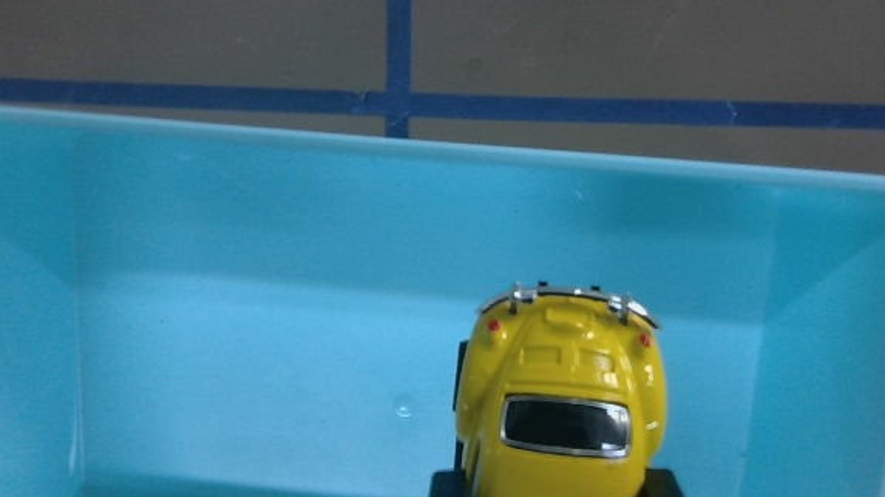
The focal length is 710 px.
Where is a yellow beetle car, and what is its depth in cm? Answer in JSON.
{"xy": [561, 382], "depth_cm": 14.4}
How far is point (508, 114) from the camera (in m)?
0.295
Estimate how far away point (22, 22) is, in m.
0.300
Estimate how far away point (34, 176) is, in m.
0.284
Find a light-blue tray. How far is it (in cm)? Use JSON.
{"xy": [238, 307], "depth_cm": 31.1}
